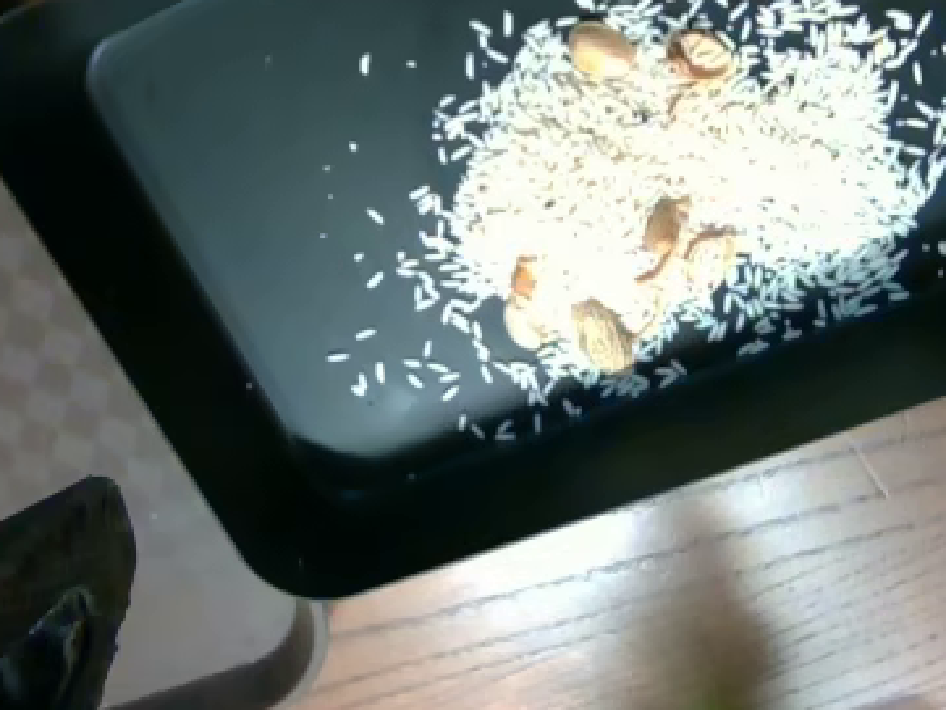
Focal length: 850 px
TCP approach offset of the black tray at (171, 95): 172 millimeters.
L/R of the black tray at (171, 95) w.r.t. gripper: Left.
